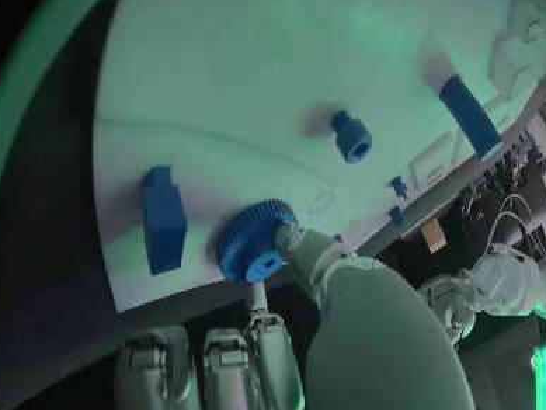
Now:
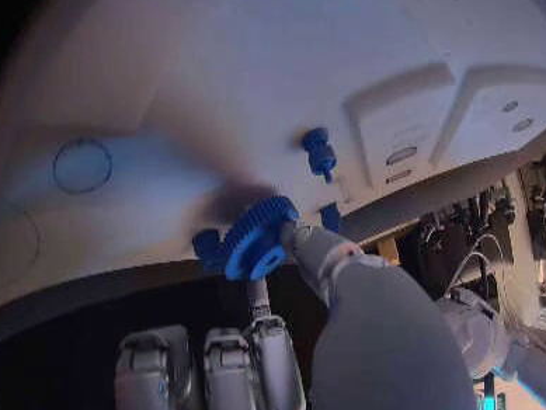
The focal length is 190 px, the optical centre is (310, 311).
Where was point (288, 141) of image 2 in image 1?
[385, 184]
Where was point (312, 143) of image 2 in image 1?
[396, 183]
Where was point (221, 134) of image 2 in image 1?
[366, 188]
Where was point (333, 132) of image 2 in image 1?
[403, 175]
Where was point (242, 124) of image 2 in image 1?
[374, 183]
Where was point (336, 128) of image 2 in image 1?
[404, 173]
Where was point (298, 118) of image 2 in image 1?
[391, 175]
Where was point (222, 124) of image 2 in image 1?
[369, 184]
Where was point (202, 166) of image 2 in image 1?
[354, 201]
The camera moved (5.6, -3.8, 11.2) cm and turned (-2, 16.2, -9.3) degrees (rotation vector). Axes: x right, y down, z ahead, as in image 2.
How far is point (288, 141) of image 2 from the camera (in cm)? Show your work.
In image 1: (385, 184)
Lens distortion: too large to triangulate
Depth ≈ 7.8 cm
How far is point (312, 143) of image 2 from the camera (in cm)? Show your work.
In image 1: (396, 183)
Lens distortion: too large to triangulate
Depth ≈ 7.9 cm
